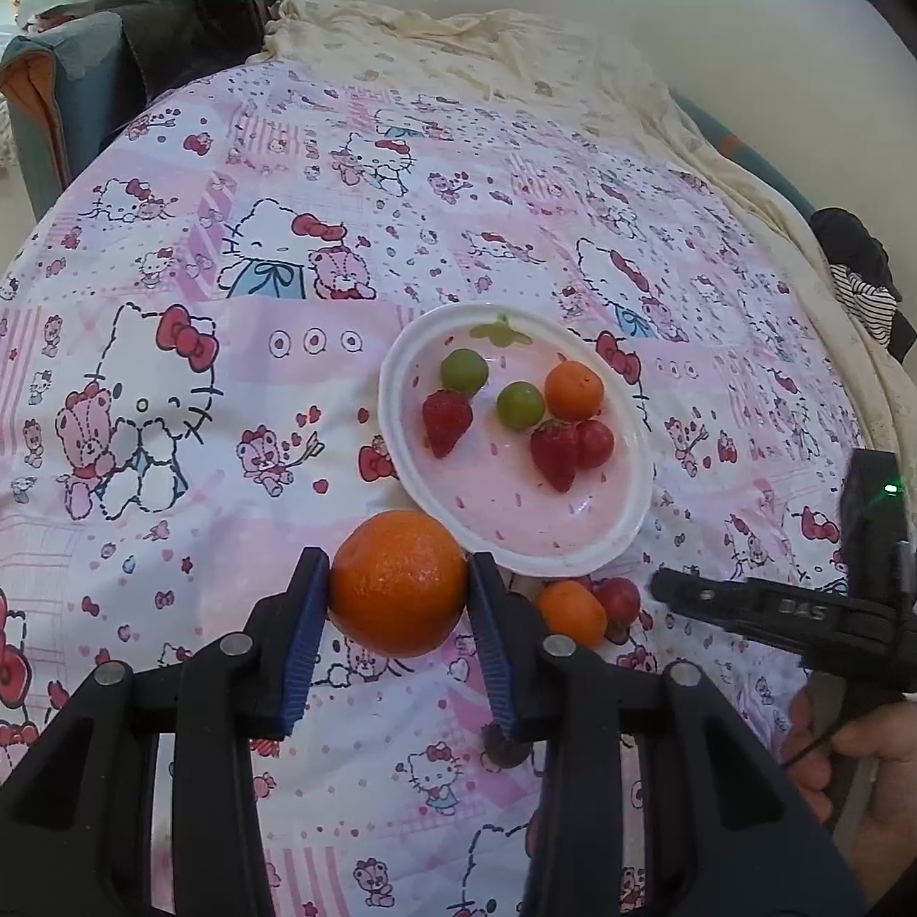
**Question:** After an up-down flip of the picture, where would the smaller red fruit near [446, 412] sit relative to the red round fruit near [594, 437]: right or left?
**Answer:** left

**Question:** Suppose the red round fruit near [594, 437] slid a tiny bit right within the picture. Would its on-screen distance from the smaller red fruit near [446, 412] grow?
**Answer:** yes

